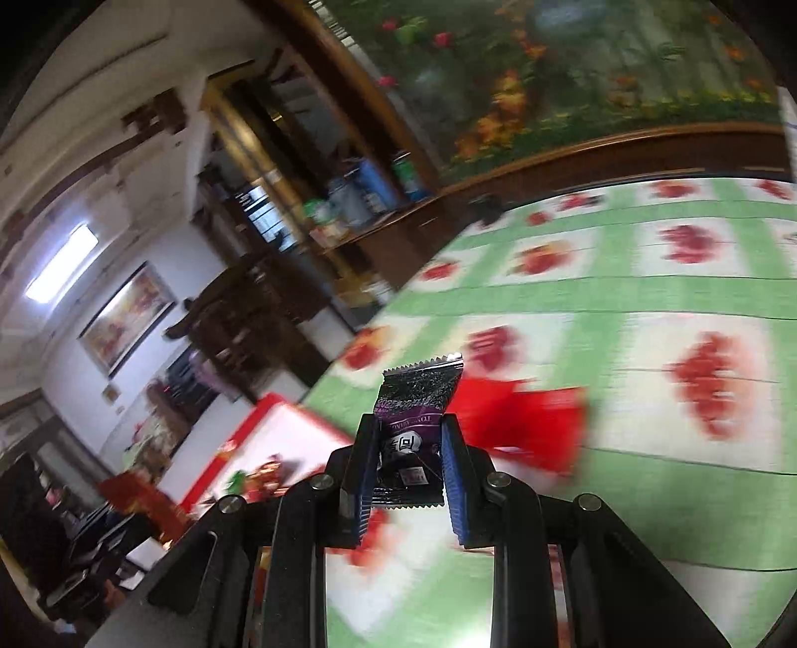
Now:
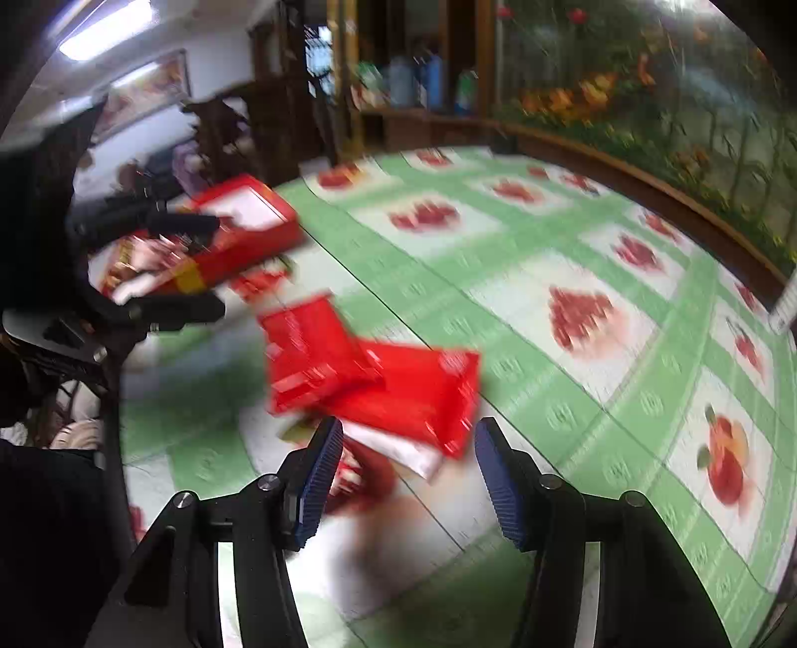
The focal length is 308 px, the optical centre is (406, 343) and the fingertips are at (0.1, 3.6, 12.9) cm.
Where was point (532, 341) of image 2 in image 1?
[688, 457]
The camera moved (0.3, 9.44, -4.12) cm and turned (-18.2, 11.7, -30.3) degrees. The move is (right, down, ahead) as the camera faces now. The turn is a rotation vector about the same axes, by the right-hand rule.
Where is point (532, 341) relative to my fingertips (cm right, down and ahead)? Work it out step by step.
In image 1: (688, 457)
Lens distortion: too large to triangulate
Depth: about 20.9 cm
Right of the camera: about 9.0 cm
Down from the camera: about -0.1 cm
From the fingertips = (right, down, depth) - fingertips = (9.0, -0.1, 20.9) - (0.1, 3.6, 12.9) = (8.9, -3.7, 8.0) cm
Between the fingers? no
